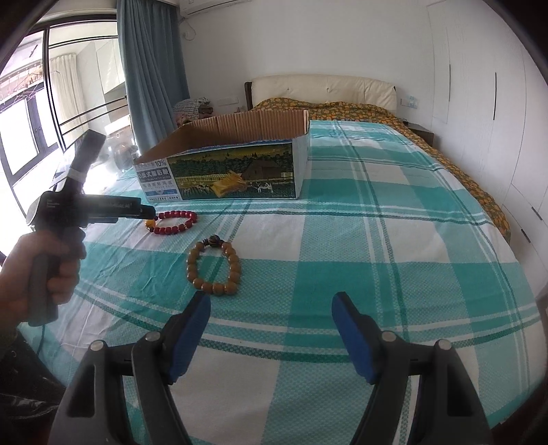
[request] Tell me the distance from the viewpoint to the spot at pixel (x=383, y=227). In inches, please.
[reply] Depth: 8.8 in.
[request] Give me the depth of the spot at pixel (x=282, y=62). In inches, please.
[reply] It's roughly 70.2 in from the lens.
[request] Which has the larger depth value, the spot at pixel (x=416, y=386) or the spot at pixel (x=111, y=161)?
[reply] The more distant is the spot at pixel (x=111, y=161).
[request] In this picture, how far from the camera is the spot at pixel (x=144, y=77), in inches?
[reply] The spot at pixel (x=144, y=77) sits about 46.6 in away.
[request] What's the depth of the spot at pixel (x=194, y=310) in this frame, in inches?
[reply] It's 3.6 in away.
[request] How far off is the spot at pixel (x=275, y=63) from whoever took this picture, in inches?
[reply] That's 71.0 in.
